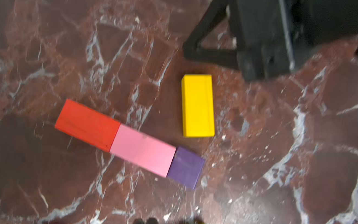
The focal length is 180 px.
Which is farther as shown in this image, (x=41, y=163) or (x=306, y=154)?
(x=306, y=154)

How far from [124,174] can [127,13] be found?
17.2 cm

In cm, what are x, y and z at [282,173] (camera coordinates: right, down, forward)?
(10.8, 6.2, 21.6)

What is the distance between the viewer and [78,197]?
0.548 feet

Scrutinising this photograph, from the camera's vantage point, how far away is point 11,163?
158mm

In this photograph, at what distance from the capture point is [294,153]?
0.731 ft

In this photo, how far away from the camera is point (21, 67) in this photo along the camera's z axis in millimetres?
177

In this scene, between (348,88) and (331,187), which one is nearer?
(331,187)

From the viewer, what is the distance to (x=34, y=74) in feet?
0.59

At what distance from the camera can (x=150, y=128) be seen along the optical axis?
195mm

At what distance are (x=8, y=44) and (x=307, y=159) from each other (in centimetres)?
35.1

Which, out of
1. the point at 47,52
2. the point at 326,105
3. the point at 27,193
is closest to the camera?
the point at 27,193

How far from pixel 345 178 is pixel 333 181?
0.044 feet

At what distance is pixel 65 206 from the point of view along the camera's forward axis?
16.2 centimetres

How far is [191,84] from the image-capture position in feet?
0.65

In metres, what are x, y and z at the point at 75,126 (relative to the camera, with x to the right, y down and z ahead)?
(-0.102, 0.014, 0.165)

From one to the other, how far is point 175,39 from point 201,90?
0.218 feet
